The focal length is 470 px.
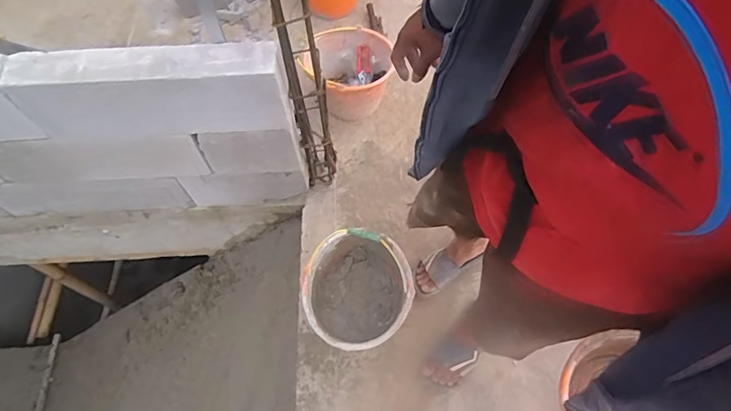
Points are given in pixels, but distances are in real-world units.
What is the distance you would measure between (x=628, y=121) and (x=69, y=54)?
3.842ft

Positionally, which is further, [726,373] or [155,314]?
[155,314]

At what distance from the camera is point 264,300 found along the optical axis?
1.706 m

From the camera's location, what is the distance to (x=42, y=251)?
6.023ft

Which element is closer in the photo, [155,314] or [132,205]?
[132,205]

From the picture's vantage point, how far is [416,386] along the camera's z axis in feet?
4.275

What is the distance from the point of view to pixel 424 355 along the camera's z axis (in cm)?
134.3

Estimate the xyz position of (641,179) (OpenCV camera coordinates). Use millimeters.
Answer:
(188, -18, 317)

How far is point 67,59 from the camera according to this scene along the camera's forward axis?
1057 millimetres

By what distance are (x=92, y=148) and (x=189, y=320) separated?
3.326 feet

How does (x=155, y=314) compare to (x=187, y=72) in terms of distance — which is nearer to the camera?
(x=187, y=72)

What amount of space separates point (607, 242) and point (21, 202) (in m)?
1.717

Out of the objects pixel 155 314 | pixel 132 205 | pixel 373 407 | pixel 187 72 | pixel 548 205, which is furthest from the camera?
pixel 155 314

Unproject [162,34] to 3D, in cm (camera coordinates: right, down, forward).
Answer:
(-90.3, -75.8, 206.6)

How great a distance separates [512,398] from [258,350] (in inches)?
34.13

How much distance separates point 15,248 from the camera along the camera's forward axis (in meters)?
1.807

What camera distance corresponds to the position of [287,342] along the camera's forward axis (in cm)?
154.5

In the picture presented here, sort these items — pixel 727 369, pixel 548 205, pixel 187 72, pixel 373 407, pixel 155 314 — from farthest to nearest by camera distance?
1. pixel 155 314
2. pixel 373 407
3. pixel 187 72
4. pixel 548 205
5. pixel 727 369

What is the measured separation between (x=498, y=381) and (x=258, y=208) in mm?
941

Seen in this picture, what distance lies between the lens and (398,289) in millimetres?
1341

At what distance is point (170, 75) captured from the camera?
1031mm

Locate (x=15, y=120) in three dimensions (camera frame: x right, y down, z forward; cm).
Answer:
(-85.4, -20.6, 113.7)

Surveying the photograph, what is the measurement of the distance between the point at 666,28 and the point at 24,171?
158.0cm
